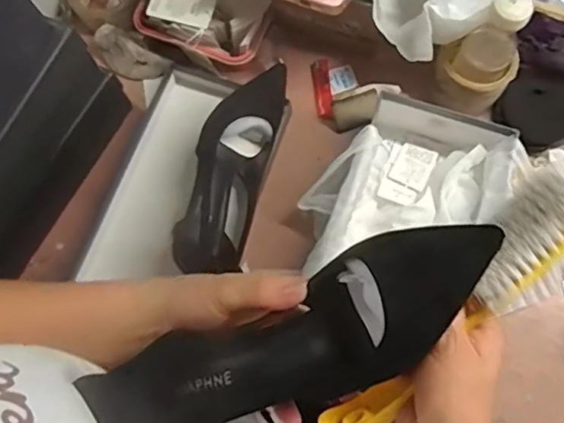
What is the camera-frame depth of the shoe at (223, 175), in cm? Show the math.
Opposite edges: (276, 63), (209, 273)
Actual span across the view ≈ 25.7 cm
Span in pixels = √((276 - 209)² + (273 - 63)²) = 220 px
Focal length ≈ 570 px
Depth = focal length × actual span / span in pixels = 570 × 25.7 / 220 = 66.6 cm
